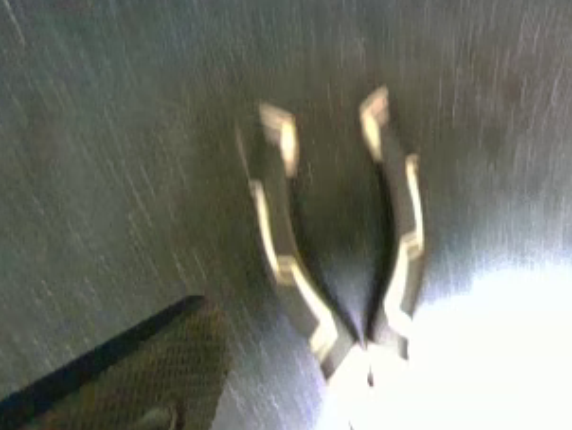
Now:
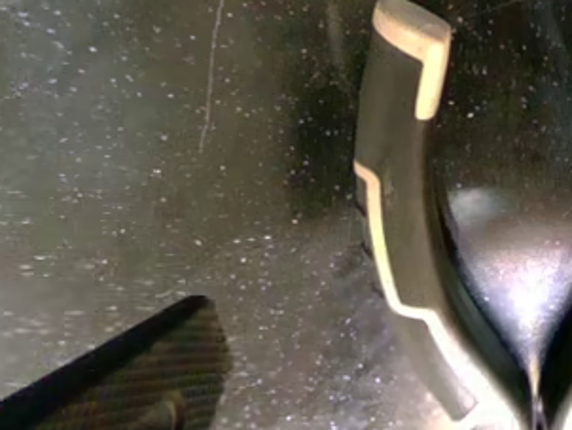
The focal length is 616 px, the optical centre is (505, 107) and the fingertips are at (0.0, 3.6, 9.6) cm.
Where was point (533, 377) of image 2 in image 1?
[362, 329]
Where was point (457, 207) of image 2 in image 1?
[308, 231]
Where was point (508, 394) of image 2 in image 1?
[344, 327]
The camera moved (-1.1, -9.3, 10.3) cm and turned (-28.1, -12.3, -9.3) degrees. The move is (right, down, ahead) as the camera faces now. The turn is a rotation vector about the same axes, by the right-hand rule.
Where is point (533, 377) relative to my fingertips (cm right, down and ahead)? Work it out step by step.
In image 1: (362, 329)
Lens distortion: small
Without the rotation = (362, 329) rotated by (28.1, 12.3, 9.3) degrees = (494, 2)
Shift in y = 2 − 377 = -375 px
Pixels from centre = 2 − 107 = -105 px
Depth = (focal length × move down − pixels from centre × move ahead) ÷ shift = (616 × (-9.3) − (-105) × 10.3) ÷ (-375) = (-5728.8 − (-1081.5)) ÷ (-375) = -4647.3 ÷ (-375) = 12.4 cm
Right of the camera = (x − centre x) × depth ÷ focal length = (533 − 505) × 12.4 ÷ 616 = 0.6 cm
Down from the camera = (y − centre y) × depth ÷ focal length = (377 − 107) × 12.4 ÷ 616 = 5.4 cm
From the fingertips = (right, down, depth) − fingertips = (0.6, 5.4, 12.4) − (0.0, 3.6, 9.6) = (0.6, 1.8, 2.8) cm
Between the fingers? no
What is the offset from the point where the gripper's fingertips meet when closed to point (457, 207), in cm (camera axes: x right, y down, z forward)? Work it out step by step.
In image 1: (308, 231)
Lens distortion: small
Without the rotation = (308, 231) rotated by (28.1, 12.3, 9.3) degrees = (452, -100)
Shift in y = -100 − 207 = -307 px
Pixels from centre = -100 − 107 = -207 px
Depth = (focal length × move down − pixels from centre × move ahead) ÷ shift = (616 × (-9.3) − (-207) × 10.3) ÷ (-307) = (-5728.8 − (-2132.1)) ÷ (-307) = -3596.7 ÷ (-307) = 11.7 cm
Right of the camera = (x − centre x) × depth ÷ focal length = (457 − 505) × 11.7 ÷ 616 = -0.9 cm
Down from the camera = (y − centre y) × depth ÷ focal length = (207 − 107) × 11.7 ÷ 616 = 1.9 cm
From the fingertips = (right, down, depth) − fingertips = (-0.9, 1.9, 11.7) − (0.0, 3.6, 9.6) = (-0.9, -1.7, 2.1) cm
Between the fingers? no
